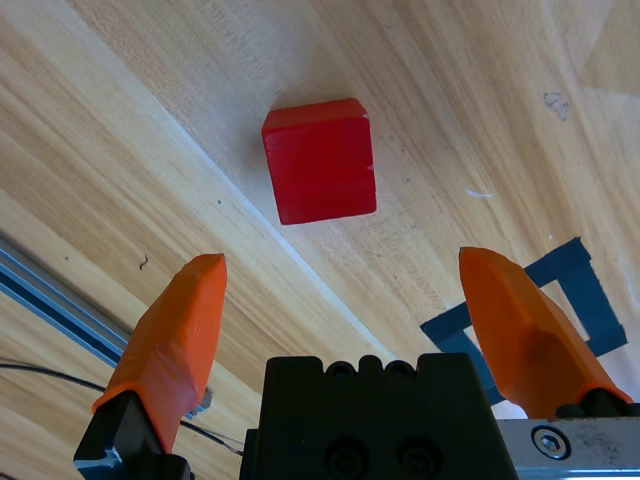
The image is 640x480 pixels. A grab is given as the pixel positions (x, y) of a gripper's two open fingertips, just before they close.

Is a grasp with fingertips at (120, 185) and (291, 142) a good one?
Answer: No

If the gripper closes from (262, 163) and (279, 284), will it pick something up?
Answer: No

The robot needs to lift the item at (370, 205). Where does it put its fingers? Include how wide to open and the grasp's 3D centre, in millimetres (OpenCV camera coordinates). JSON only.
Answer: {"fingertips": [[250, 163], [388, 141]], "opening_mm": 63, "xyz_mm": [0, -41, 177]}

